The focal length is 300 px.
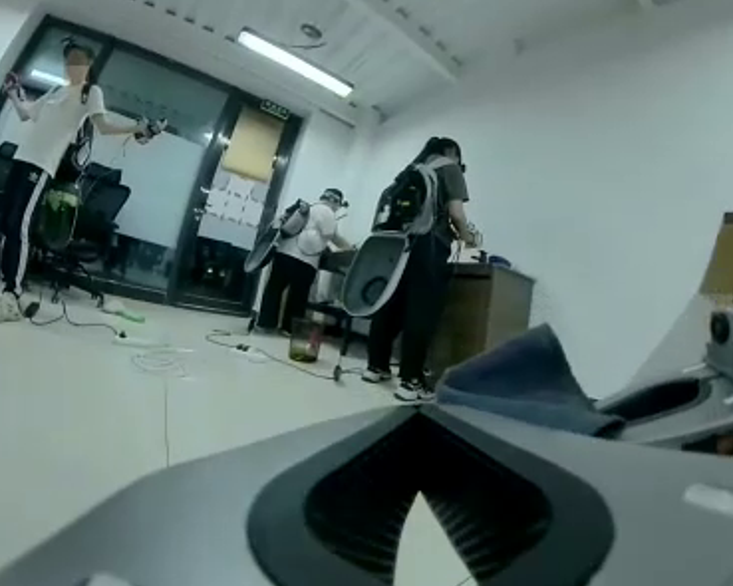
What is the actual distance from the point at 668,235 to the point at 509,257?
95.7 centimetres

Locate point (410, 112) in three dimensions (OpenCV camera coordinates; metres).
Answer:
(0.451, -2.010, 2.951)

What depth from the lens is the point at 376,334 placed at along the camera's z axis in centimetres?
166.9

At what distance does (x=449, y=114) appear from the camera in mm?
2458

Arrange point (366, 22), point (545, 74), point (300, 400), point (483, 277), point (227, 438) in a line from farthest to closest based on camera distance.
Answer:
1. point (366, 22)
2. point (545, 74)
3. point (483, 277)
4. point (300, 400)
5. point (227, 438)

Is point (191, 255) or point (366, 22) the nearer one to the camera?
point (366, 22)

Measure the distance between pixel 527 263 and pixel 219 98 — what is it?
3.680 metres

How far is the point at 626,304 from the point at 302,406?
1.601 m

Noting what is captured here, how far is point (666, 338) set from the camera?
3.327 ft

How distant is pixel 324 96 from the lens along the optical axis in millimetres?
3226

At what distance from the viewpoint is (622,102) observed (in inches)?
48.01

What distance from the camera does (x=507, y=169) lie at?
1.898 metres

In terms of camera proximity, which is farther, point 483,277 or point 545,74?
point 545,74

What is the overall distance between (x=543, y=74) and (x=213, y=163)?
336.9cm

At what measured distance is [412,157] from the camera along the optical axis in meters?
2.792

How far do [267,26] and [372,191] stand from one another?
208.5 centimetres

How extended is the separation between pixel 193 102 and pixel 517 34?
3.423 metres

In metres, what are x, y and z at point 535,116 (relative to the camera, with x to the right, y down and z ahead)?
(1.205, -1.279, 1.737)

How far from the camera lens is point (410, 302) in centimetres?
149.9

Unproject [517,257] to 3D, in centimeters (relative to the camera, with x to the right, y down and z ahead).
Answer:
(97.0, -22.2, 176.9)

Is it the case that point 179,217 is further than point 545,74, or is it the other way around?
point 179,217

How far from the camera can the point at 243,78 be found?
291.3 cm

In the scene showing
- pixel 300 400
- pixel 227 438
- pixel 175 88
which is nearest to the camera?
pixel 227 438
